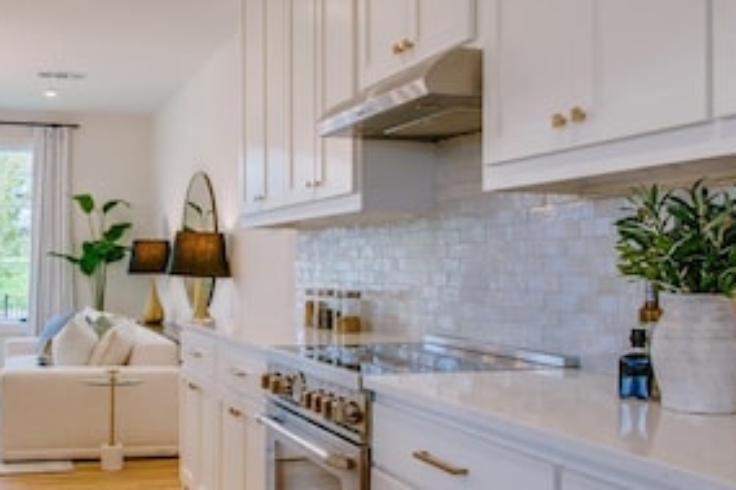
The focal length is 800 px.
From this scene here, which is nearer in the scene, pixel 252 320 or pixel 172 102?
pixel 252 320

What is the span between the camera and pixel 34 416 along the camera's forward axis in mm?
4461

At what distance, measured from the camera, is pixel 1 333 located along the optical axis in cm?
724

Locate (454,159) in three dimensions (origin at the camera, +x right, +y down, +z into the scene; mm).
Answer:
(266, -284, 2827)

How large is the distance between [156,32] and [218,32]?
1.30 ft

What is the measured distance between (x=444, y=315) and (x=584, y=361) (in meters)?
0.70

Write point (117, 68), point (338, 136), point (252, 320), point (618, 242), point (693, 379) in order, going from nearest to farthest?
point (693, 379)
point (618, 242)
point (338, 136)
point (252, 320)
point (117, 68)

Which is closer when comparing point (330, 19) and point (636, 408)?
point (636, 408)

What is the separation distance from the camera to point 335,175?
2.90 metres

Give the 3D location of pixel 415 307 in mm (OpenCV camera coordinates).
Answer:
(155, 232, 3060)

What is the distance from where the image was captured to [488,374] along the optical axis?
6.89 ft

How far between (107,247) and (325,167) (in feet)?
16.1

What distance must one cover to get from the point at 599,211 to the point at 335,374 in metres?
0.79

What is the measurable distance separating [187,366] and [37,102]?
14.2 ft

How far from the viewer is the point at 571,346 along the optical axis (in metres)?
2.30

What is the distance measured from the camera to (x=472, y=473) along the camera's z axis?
1.65 m

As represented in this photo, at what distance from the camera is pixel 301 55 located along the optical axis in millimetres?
3148

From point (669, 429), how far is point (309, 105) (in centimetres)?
194

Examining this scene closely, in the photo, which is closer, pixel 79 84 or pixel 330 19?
pixel 330 19

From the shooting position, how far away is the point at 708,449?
51.9 inches

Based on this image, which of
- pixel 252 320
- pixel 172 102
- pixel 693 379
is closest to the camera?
pixel 693 379

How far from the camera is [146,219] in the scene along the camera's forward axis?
7.98 meters

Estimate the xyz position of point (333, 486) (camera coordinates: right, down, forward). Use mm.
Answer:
(-104, 660, 2201)
